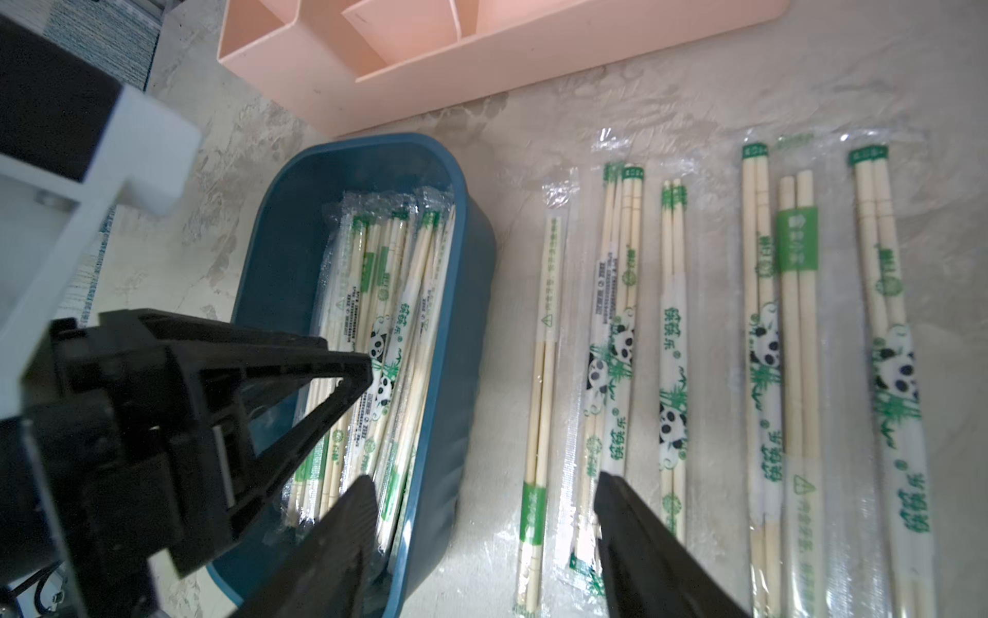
The move that takes the tool tip to the peach file organizer located at (368, 63), in its own frame, is 87 mm left, 122 mm up and 229 mm forward.
